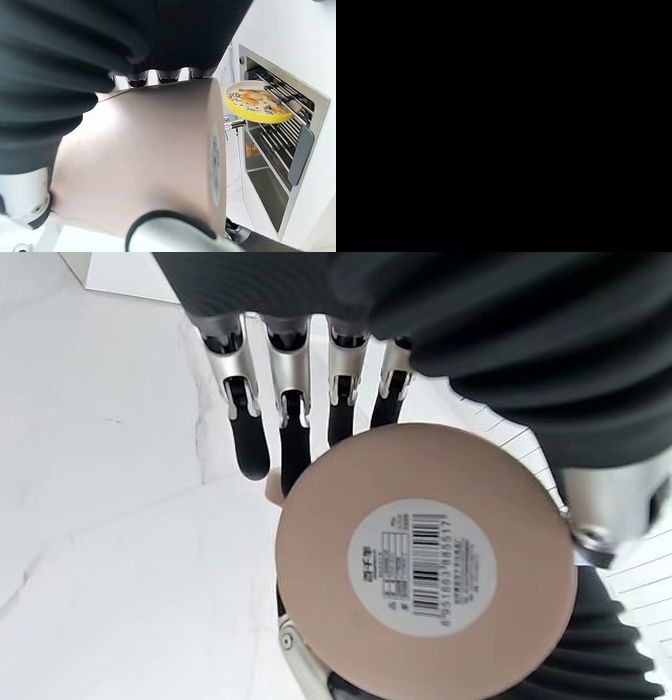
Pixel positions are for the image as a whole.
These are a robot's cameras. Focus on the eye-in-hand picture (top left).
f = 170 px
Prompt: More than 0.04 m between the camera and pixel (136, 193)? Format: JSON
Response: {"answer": true}

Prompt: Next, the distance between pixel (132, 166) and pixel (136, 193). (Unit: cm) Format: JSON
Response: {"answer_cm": 1.3}

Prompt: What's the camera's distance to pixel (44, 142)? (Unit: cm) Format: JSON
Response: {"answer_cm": 6.1}

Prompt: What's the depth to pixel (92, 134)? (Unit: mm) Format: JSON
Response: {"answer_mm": 87}

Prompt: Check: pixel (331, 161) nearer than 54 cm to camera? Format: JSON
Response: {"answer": true}

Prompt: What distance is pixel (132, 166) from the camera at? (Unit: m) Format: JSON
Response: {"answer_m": 0.080}

